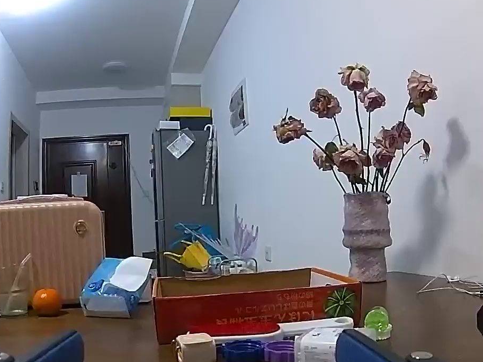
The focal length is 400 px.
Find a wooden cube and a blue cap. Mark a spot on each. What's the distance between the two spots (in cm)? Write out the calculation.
Wooden cube: at (196, 349), depth ≈ 46.1 cm
Blue cap: at (242, 352), depth ≈ 45.7 cm
Offset in the image plane ≈ 5.6 cm
Depth offset = 46.1 - 45.7 = 0.4 cm
Total distance = √(offset in the image plane² + depth offset²) = √(5.6² + 0.4²) = 5.6 cm
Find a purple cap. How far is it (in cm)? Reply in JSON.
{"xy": [282, 352], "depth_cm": 44.2}
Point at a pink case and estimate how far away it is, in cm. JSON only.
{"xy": [38, 247], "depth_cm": 80.8}
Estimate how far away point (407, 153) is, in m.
1.086
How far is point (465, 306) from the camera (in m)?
0.625
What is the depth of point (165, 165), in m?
3.485
